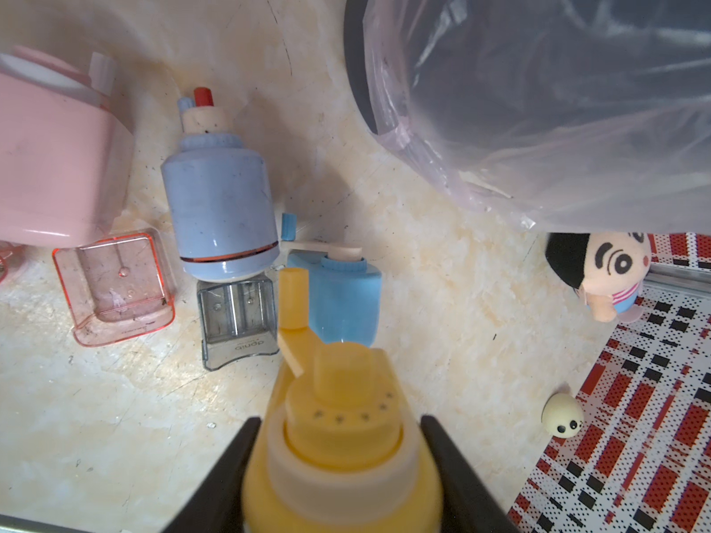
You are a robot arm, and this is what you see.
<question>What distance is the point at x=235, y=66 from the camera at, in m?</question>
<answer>0.214 m</answer>
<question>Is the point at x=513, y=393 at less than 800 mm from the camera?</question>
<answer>Yes</answer>
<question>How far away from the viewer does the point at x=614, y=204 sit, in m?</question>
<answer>0.138 m</answer>
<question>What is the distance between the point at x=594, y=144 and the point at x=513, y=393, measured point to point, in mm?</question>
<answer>488 mm</answer>
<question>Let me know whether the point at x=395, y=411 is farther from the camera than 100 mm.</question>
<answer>No</answer>
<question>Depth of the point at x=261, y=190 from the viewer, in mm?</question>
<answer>163 mm</answer>
